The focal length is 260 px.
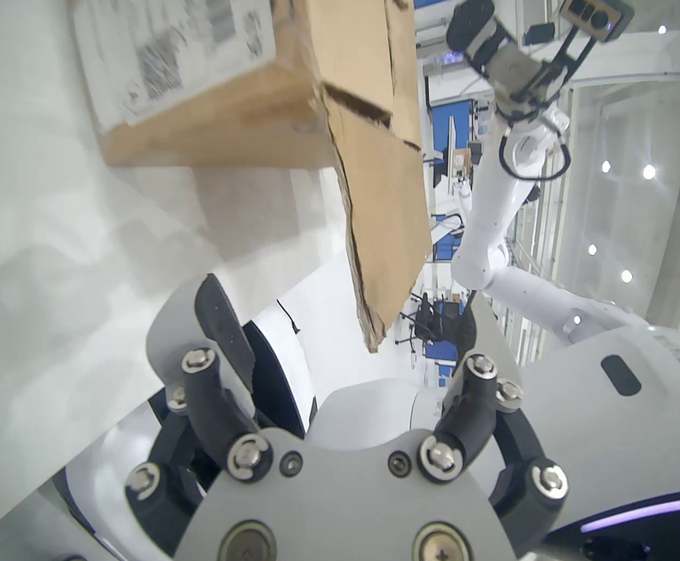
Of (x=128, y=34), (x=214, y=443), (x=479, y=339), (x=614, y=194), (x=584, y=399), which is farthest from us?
(x=614, y=194)

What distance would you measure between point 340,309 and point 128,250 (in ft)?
6.017

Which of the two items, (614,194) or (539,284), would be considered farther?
(614,194)

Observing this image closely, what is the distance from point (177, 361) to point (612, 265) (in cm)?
712.0

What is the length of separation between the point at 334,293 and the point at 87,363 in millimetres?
1735

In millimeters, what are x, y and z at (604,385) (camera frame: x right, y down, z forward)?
(296, 118, 261)

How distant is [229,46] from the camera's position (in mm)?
102

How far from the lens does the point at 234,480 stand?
54mm

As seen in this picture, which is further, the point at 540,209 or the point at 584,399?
the point at 540,209

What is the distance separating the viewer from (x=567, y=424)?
0.850 ft

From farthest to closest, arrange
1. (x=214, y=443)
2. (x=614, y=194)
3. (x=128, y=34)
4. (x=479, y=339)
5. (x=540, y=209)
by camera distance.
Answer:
(x=540, y=209), (x=614, y=194), (x=128, y=34), (x=479, y=339), (x=214, y=443)

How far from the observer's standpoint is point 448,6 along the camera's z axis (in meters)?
2.983

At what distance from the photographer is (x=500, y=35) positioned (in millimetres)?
247

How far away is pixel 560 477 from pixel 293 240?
13.65 inches

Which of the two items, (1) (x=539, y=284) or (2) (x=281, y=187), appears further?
(1) (x=539, y=284)

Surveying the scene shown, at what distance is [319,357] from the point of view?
1690 millimetres

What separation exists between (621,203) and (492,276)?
20.963 feet

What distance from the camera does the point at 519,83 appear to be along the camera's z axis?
0.261 meters

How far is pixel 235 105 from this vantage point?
0.366 ft

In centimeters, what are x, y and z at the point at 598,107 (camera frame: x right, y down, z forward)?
(516.0, -347.4, 455.7)

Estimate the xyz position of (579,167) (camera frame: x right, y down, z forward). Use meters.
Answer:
(5.110, -2.416, 5.099)

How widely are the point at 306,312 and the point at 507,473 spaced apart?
1493 mm

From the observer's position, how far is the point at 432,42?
3.727 meters
